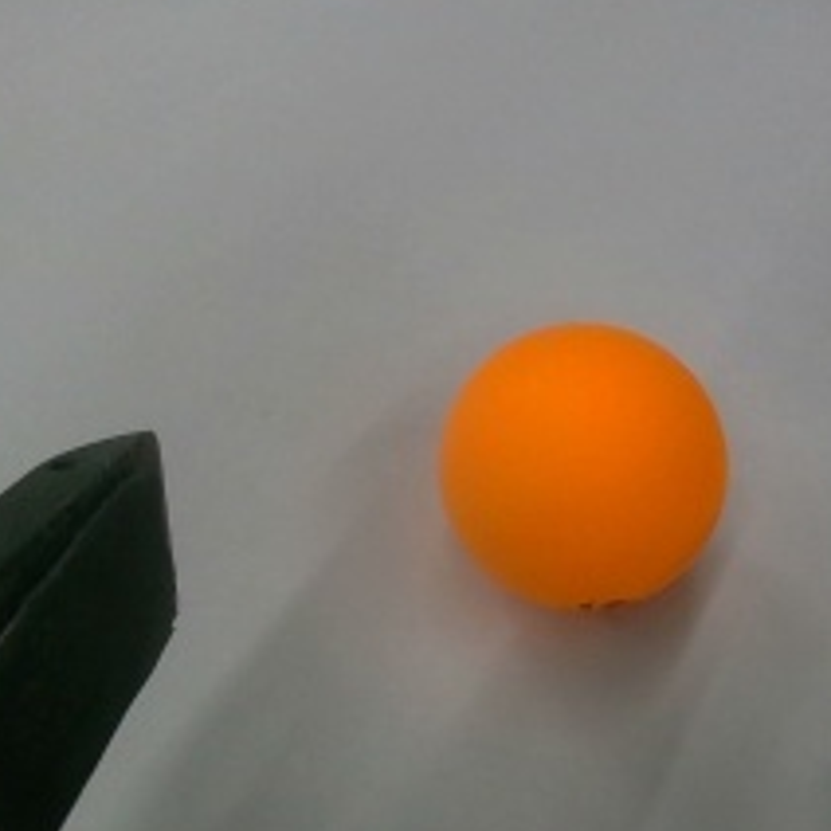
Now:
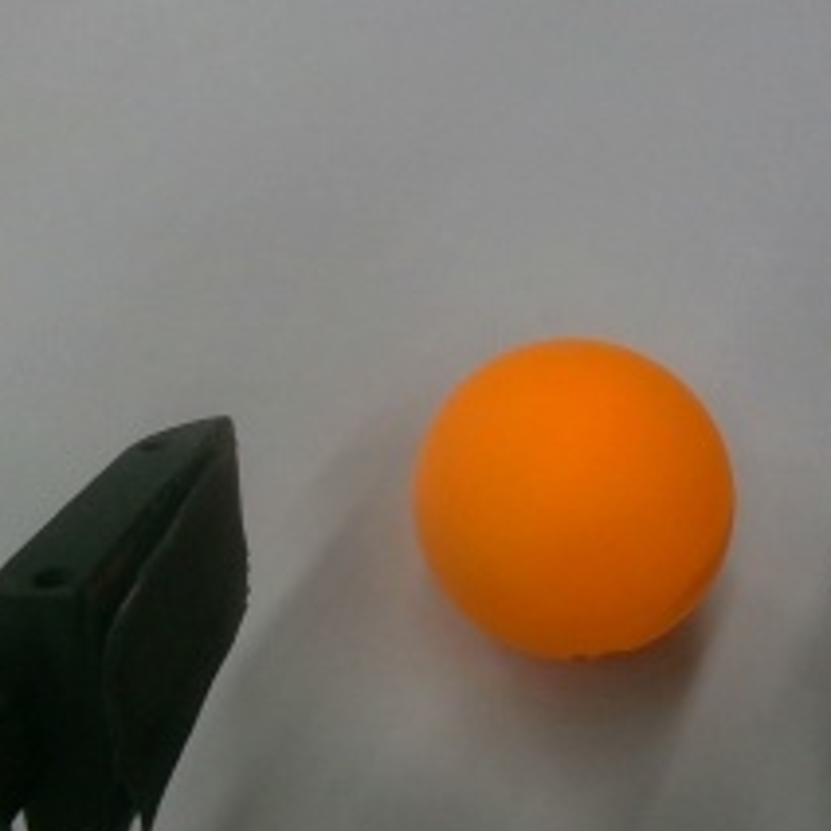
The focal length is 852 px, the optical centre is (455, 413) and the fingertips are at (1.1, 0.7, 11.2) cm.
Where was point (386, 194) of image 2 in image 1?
[400, 200]
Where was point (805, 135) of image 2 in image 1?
[801, 152]
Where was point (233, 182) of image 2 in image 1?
[253, 191]
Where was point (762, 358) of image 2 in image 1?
[759, 353]
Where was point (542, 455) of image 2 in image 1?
[556, 427]
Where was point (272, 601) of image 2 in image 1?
[301, 573]
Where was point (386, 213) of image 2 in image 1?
[400, 218]
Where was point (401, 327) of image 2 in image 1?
[418, 324]
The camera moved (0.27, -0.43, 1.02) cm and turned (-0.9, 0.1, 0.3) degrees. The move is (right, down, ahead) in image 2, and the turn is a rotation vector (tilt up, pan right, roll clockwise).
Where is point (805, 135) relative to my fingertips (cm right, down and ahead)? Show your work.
Match in image 1: (801, 152)
Lens distortion: small
With the camera's turn undone = (801, 152) rotated by (0.9, -0.1, -0.3) degrees = (800, 136)
Shift in x = 800 - 805 = -5 px, too small to triangulate
Depth by eye ≈ 19.0 cm
Right of the camera = (x - centre x) · depth / focal length = (805 - 455) · 19.0 / 852 = 7.8 cm
Down from the camera = (y - centre y) · depth / focal length = (135 - 413) · 19.0 / 852 = -6.2 cm
From the fingertips = (right, down, depth) - fingertips = (7.8, -6.2, 19.0) - (1.1, 0.7, 11.2) = (6.7, -6.9, 7.8) cm
Would the fingertips close on that exact spot? no
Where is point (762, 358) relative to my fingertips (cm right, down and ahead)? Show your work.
Match in image 1: (759, 353)
Lens distortion: small
With the camera's turn undone = (759, 353) rotated by (0.9, -0.1, -0.3) degrees = (757, 338)
Shift in y = 338 - 358 = -20 px
Pixels from centre = 338 - 413 = -75 px
Depth = (focal length · move down - pixels from centre · move ahead) / shift = (852 · (-0.43) - (-75) · 1.02) / (-20) = (-366.36 - (-76.5)) / (-20) = -289.86 / (-20) = 14.5 cm
Right of the camera = (x - centre x) · depth / focal length = (762 - 455) · 14.5 / 852 = 5.2 cm
Down from the camera = (y - centre y) · depth / focal length = (358 - 413) · 14.5 / 852 = -0.9 cm
From the fingertips = (right, down, depth) - fingertips = (5.2, -0.9, 14.5) - (1.1, 0.7, 11.2) = (4.1, -1.6, 3.3) cm
Would the fingertips close on that exact spot? no
